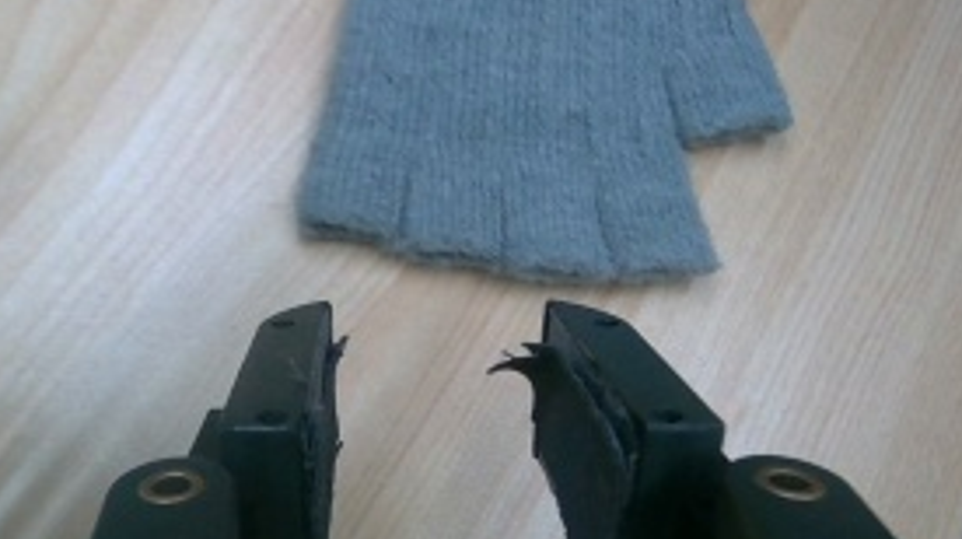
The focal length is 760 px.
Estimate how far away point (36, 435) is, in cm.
14.8
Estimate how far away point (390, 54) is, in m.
0.176
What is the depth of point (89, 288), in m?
0.159
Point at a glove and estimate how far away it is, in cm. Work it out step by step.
Location: (533, 75)
Endpoints: (320, 122), (785, 122)
Apparent span = 785 - 320 = 465 px
Physical span ≈ 11.2 cm
Depth = focal length × physical span / apparent span = 760 × 11.2 / 465 = 18.3 cm
